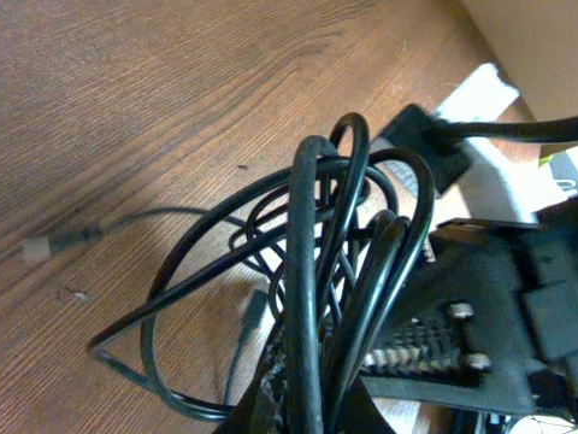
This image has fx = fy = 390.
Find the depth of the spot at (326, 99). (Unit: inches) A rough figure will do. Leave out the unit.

15

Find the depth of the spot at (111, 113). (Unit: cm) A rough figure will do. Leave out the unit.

25

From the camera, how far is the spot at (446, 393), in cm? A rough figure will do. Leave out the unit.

15

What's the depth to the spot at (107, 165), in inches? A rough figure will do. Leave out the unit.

9

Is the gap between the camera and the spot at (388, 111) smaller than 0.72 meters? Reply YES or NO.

YES

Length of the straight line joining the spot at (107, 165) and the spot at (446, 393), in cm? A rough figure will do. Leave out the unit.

22

